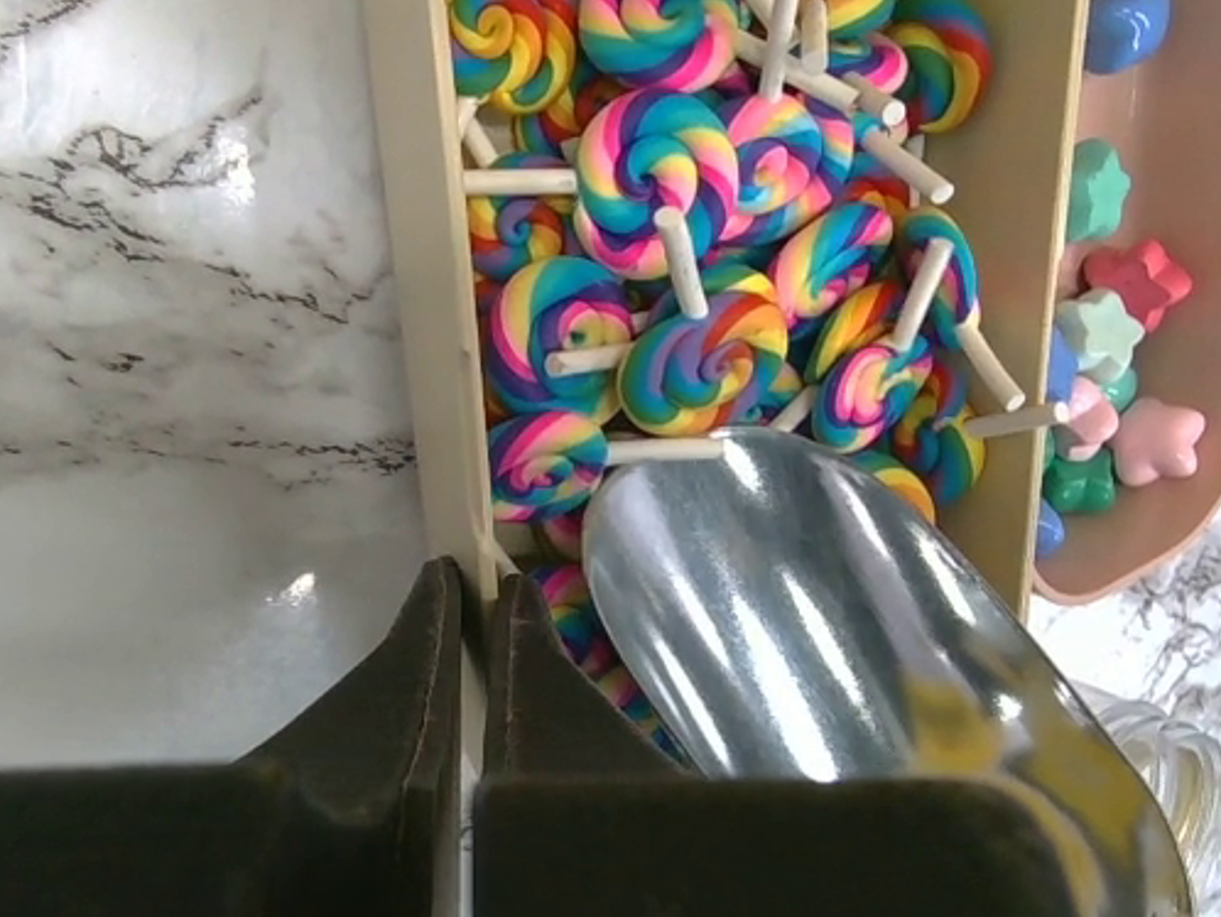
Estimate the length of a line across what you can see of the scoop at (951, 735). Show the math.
Real span ≈ 10.4 cm
Opposite edges: (596, 495), (1191, 898)
Apparent span = sqrt((1191 - 596)^2 + (898 - 495)^2) = 719 px
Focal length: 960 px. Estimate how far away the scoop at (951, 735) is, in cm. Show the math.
Depth = focal length * real span / apparent span = 960 * 10.4 / 719 = 13.9 cm
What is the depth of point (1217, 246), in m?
0.234
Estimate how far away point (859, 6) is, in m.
0.152
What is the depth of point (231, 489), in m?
0.152
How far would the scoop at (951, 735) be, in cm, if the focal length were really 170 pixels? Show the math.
Depth = focal length * real span / apparent span = 170 * 10.4 / 719 = 2.5 cm
